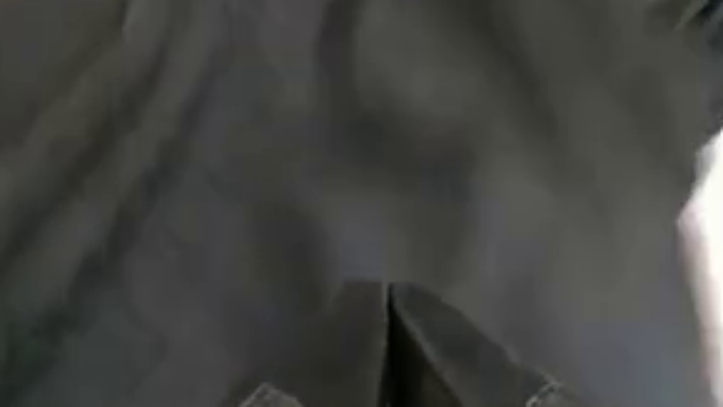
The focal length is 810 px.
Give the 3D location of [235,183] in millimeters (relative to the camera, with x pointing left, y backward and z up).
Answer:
(41, -259, 7)

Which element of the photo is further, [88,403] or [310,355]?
[88,403]

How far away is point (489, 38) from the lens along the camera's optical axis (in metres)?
0.319

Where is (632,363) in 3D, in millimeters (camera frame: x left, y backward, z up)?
(-93, -286, -55)

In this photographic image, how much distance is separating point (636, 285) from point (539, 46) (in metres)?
0.100

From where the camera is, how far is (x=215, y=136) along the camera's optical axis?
0.264 metres

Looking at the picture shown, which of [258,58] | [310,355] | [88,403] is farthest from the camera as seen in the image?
[258,58]

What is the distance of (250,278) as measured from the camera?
9.58 inches

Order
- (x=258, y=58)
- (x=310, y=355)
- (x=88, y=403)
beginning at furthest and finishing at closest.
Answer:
1. (x=258, y=58)
2. (x=88, y=403)
3. (x=310, y=355)

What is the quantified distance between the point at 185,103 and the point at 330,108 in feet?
0.169

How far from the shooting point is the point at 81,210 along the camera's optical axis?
232 mm

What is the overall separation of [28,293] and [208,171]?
0.225ft

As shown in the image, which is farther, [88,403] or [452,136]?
[452,136]

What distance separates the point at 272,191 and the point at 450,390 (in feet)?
0.633

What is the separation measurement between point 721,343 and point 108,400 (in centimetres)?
22.6

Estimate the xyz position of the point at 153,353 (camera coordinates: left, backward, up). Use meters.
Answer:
(0.058, -0.220, -0.041)

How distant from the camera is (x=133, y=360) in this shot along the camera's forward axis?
0.711 ft

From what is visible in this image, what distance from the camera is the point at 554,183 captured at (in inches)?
12.11

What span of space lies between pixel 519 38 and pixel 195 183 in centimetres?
14.6

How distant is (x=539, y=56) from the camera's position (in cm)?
32.4

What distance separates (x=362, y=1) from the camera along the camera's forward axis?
0.308 meters

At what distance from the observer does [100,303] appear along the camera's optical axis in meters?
0.222

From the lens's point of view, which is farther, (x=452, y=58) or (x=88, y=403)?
(x=452, y=58)
